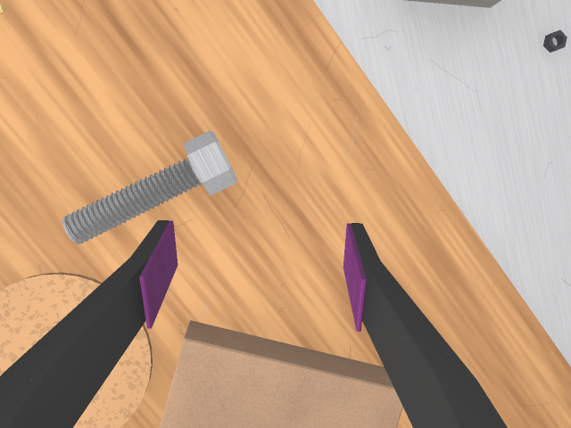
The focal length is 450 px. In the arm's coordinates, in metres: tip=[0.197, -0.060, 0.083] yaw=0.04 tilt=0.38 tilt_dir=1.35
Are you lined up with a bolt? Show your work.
Bolt: pixel (155, 189)
Spot straight below the gripper: (255, 230)
Offset right in the image: about -0.048 m
Offset up in the image: about 0.022 m
Image right, in the arm's axes = (cos(yaw), sin(yaw)) = (cos(0.04), sin(0.04)) = (0.999, 0.040)
Image up, in the arm's axes = (-sin(yaw), cos(yaw)) = (-0.040, 0.999)
Move = offset right * image right + offset up * image up = -0.048 * (0.999, 0.040) + 0.022 * (-0.040, 0.999) = (-0.049, 0.020) m
Goal = tip + move = (0.197, -0.060) + (-0.049, 0.020) = (0.148, -0.040) m
Length of the move = sqrt((-0.049)^2 + 0.020^2) = 0.053 m
Lined up (within 0.02 m)? 0.053 >= 0.02, so no
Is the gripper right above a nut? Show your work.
Nut: pixel (559, 41)
Spot straight below the gripper: (255, 230)
Offset right in the image: about 0.166 m
Offset up in the image: about 0.106 m
Image right, in the arm's axes = (cos(yaw), sin(yaw)) = (cos(0.04), sin(0.04)) = (0.999, 0.040)
Image up, in the arm's axes = (-sin(yaw), cos(yaw)) = (-0.040, 0.999)
Move = offset right * image right + offset up * image up = 0.166 * (0.999, 0.040) + 0.106 * (-0.040, 0.999) = (0.162, 0.113) m
Goal = tip + move = (0.197, -0.060) + (0.162, 0.113) = (0.359, 0.053) m
Length of the move = sqrt(0.162^2 + 0.113^2) = 0.198 m
Lined up (within 0.02 m)? 0.198 >= 0.02, so no
